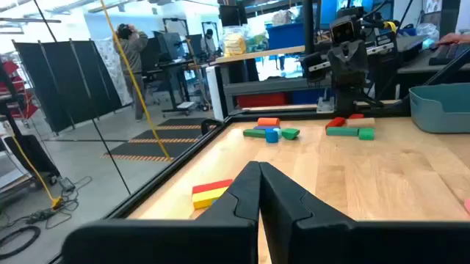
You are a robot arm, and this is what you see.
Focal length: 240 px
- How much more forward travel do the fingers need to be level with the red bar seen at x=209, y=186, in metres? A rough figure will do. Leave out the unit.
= 0.28
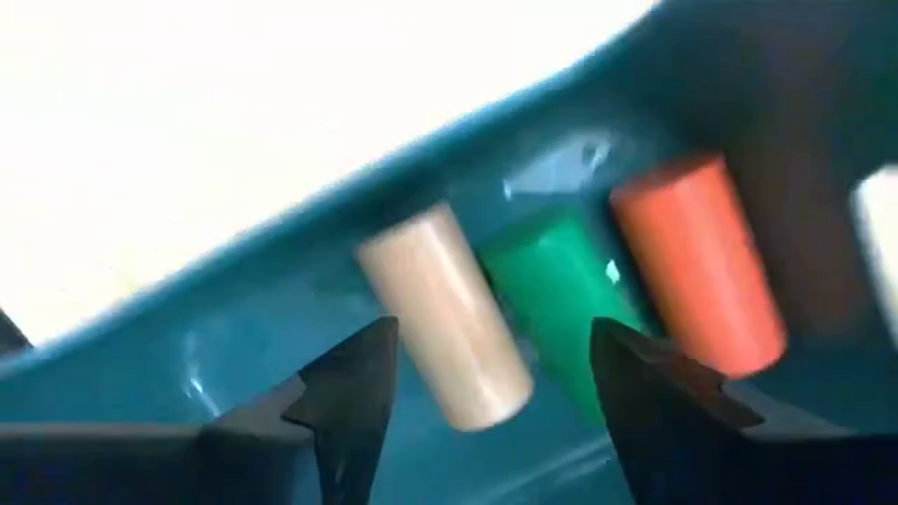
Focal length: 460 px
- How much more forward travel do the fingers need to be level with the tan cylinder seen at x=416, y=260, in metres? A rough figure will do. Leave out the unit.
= 0.02
